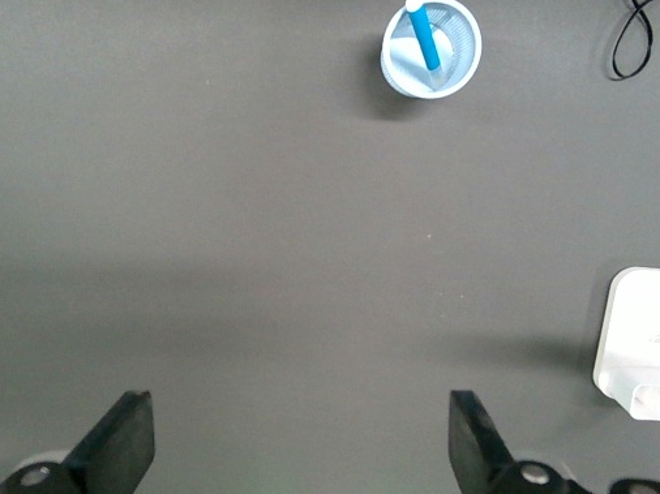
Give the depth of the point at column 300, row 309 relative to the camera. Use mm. Its depth is about 625 mm.
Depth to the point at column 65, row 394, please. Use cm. Roughly 65.3 cm from the viewpoint.
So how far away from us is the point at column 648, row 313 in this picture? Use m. That's 0.611 m.
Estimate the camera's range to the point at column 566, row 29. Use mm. That's 547 mm.
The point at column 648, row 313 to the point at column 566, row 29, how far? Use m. My estimate is 0.349 m.
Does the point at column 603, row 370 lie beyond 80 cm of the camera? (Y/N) N.
